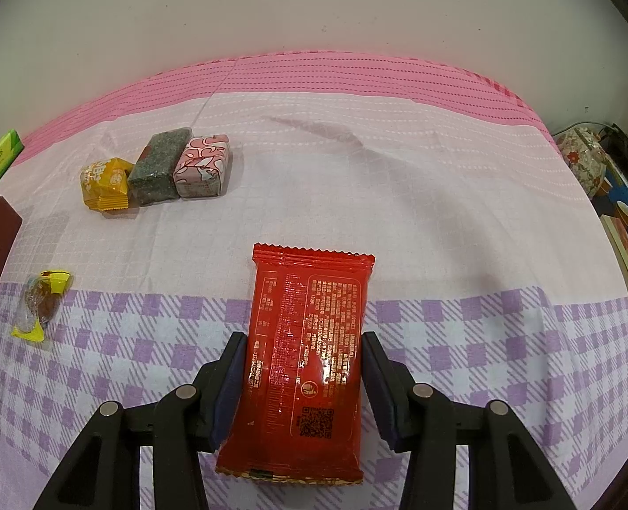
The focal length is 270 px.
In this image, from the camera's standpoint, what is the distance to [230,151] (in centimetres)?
20.0

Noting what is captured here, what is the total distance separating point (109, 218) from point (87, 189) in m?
0.03

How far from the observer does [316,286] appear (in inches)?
4.93

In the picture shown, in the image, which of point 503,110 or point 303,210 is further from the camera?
point 503,110

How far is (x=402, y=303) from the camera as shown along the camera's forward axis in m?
0.13

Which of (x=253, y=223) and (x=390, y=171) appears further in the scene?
(x=390, y=171)

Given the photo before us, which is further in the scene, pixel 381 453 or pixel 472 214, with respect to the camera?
pixel 472 214

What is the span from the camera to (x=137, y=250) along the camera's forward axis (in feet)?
0.49

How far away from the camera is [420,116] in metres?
0.24

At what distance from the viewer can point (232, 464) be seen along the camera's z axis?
81 mm

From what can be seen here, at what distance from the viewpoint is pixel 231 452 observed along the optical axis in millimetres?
84

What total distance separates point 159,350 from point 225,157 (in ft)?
0.43

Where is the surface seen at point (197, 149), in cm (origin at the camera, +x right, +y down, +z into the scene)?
(-8.1, -7.6, 17.1)

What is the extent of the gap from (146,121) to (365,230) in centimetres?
27.7

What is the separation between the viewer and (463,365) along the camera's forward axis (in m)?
0.12

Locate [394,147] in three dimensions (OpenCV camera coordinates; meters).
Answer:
(0.067, -0.089, 0.206)

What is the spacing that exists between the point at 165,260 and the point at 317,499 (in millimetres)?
154
